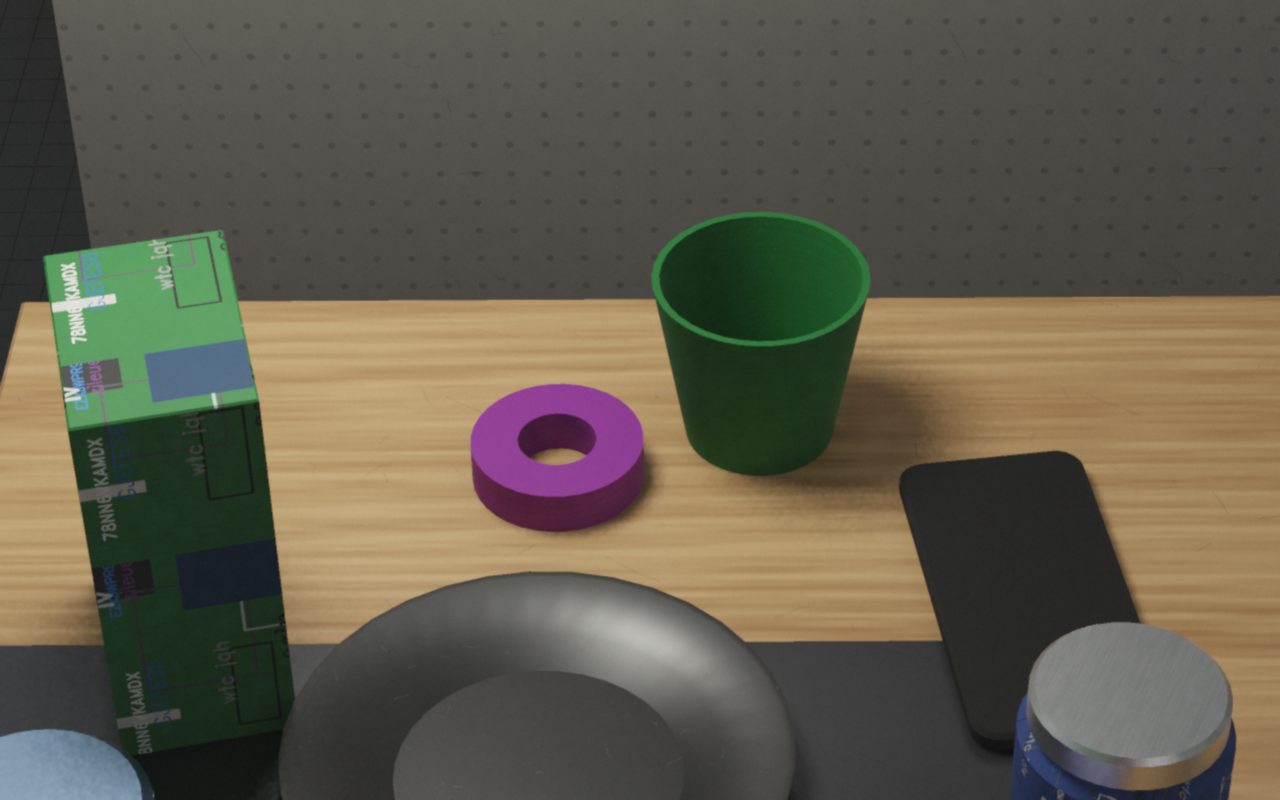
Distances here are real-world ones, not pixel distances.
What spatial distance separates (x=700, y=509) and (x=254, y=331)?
0.23 m

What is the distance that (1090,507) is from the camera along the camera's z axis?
1.28 m

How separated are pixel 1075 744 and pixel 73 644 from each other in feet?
1.34

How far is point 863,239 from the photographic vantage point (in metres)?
1.62

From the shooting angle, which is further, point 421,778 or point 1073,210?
point 1073,210

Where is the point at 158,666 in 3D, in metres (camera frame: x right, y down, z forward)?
(-0.175, 0.097, 1.170)

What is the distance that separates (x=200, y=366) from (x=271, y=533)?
68mm

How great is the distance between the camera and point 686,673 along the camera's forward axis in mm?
1209

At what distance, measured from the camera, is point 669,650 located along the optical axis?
1.22m

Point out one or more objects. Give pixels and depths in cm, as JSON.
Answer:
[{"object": "phone", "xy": [1010, 571], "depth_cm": 125.3}]

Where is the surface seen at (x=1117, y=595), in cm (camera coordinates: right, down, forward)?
(18.5, 7.6, 124.2)

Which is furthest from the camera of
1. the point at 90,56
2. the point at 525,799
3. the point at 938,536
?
the point at 90,56

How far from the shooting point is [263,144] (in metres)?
1.58

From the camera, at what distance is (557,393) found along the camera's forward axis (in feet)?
4.35

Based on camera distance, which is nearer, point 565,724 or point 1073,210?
point 565,724

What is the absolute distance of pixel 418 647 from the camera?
1220 millimetres

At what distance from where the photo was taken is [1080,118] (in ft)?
5.14

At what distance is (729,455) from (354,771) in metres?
0.22
